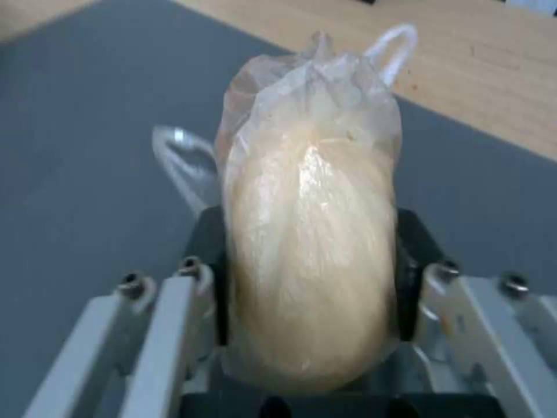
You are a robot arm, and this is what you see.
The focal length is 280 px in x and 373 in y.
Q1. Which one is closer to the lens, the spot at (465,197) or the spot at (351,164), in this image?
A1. the spot at (351,164)

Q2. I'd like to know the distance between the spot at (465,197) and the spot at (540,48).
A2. 22.1 cm

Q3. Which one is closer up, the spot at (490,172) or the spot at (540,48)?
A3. the spot at (490,172)

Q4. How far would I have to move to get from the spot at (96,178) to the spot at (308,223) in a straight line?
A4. 11.8 cm

